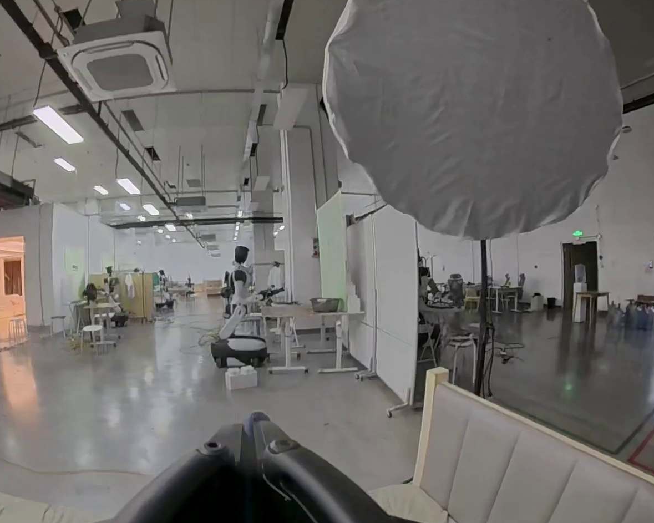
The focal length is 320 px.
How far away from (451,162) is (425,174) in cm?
8.0

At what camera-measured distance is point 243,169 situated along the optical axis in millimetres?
7720

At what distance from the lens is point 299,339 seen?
514.8cm

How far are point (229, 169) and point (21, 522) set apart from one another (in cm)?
819.8

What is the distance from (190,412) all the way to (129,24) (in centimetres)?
360.7

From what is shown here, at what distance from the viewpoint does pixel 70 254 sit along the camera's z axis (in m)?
5.40

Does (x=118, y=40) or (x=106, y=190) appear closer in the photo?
(x=118, y=40)

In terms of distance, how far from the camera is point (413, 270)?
2.48 meters

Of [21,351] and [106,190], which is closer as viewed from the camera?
[21,351]

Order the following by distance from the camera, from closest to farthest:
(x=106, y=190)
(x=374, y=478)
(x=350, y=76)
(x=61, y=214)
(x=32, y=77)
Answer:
(x=350, y=76) < (x=374, y=478) < (x=32, y=77) < (x=61, y=214) < (x=106, y=190)

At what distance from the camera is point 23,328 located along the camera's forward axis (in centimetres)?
432.8

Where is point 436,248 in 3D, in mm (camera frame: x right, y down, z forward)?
(3383, -425, 9495)

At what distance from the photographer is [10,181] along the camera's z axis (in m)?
4.04

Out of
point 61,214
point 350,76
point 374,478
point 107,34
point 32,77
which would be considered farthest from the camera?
point 61,214

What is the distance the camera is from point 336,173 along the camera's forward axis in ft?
20.28

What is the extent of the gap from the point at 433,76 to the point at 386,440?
2165mm

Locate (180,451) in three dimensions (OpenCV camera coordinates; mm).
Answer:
(-949, 1302, 1716)

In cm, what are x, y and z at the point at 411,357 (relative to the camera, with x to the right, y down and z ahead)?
(72.1, 76.3, 248.7)

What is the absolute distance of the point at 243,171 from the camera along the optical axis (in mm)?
7728

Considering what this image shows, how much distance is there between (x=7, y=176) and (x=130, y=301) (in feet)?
13.14

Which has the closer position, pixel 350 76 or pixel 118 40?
pixel 350 76

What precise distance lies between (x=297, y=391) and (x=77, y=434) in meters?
2.10

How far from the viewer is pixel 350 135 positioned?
811mm
